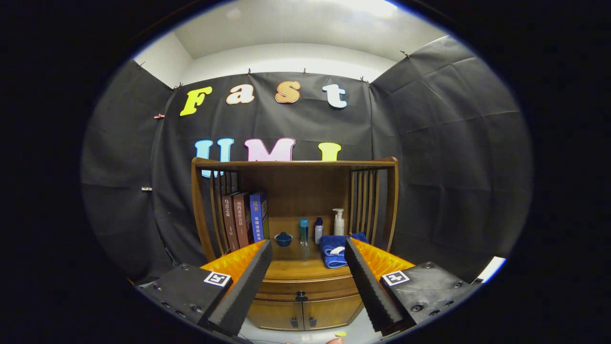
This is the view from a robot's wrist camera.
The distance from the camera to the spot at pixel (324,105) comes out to 108.9 centimeters.
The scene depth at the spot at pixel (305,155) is 106.0 centimeters.
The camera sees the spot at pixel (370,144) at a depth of 112.8 centimeters.
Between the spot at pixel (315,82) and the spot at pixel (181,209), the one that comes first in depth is the spot at pixel (181,209).
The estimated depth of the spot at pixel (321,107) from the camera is 108.4 centimeters.
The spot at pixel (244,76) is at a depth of 99.9 centimeters.
